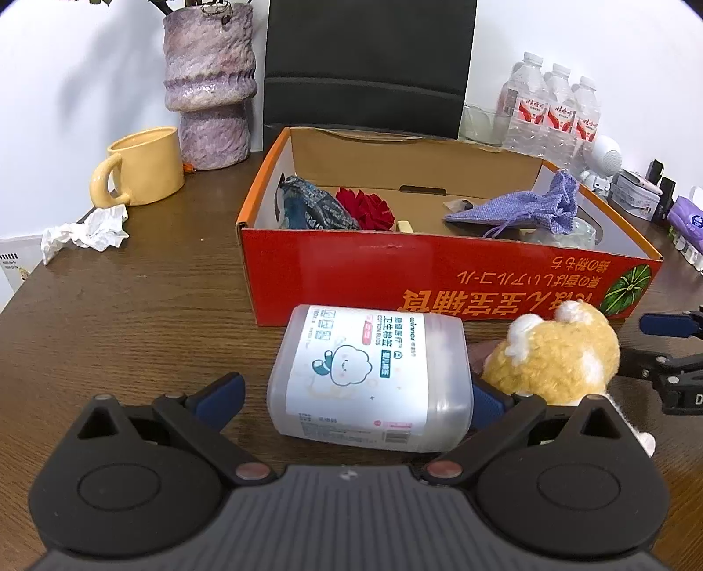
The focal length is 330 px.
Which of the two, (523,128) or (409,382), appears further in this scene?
(523,128)

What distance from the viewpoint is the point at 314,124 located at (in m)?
0.381

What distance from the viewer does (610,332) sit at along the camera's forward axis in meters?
0.133

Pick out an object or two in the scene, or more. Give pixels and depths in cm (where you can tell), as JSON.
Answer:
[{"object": "yellow mug", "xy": [141, 169], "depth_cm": 30.4}, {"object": "clear cotton-bud box", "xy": [369, 378]}, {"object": "red cardboard box", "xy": [440, 277], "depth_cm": 17.9}, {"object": "dark packet", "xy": [312, 207], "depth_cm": 17.1}, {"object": "purple pouch", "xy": [523, 211], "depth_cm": 22.4}, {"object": "black chair", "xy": [365, 66], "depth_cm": 33.3}]

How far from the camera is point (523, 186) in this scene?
0.378 metres

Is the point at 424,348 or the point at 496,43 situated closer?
the point at 424,348

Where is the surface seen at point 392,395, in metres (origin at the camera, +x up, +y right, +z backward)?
(-0.039, 0.017, -0.123)

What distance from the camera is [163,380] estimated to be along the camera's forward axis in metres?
0.166

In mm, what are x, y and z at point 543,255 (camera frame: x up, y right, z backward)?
(24, 116, -171)

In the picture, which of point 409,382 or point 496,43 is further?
point 496,43

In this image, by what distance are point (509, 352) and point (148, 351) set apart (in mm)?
207

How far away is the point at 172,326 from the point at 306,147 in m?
0.244

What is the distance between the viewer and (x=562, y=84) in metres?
0.380

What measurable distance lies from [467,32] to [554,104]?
0.220m

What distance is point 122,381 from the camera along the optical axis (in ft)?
0.524

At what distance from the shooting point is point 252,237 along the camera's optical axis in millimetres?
155

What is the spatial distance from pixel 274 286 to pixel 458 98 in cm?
35.1

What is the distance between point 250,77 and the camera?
1.206 feet
